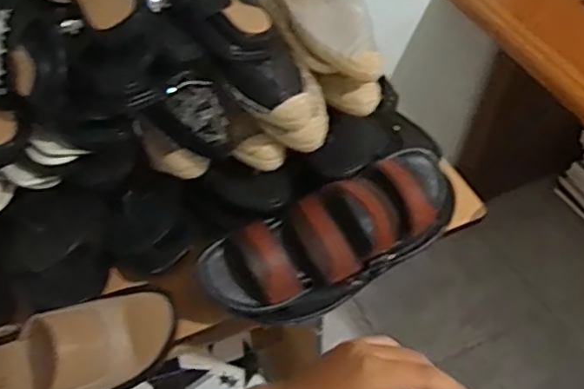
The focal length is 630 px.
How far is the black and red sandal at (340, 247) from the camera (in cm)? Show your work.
Edge pixels: (217, 304), (450, 186)
Real span: about 31.7 cm
Span in the image = sqrt((450 - 217)^2 + (304 - 186)^2) = 261 px
Depth = focal length * real span / span in the image = 630 * 31.7 / 261 = 76.5 cm
